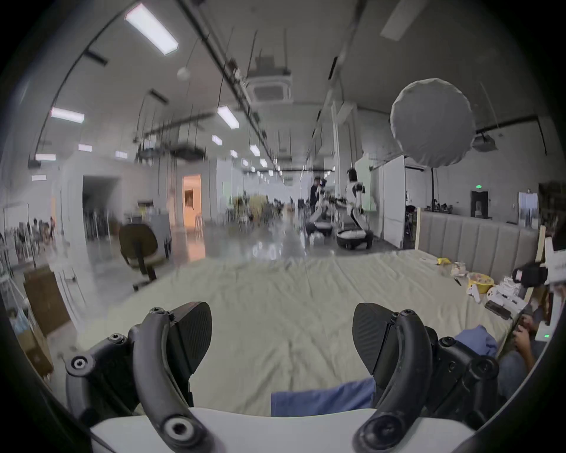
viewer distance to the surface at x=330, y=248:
129.7 inches
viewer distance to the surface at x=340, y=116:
162.1 inches
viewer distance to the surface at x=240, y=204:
261.2 inches
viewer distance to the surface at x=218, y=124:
244.8 inches
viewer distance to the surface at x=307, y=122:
273.9 inches
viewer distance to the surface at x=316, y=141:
290.3 inches
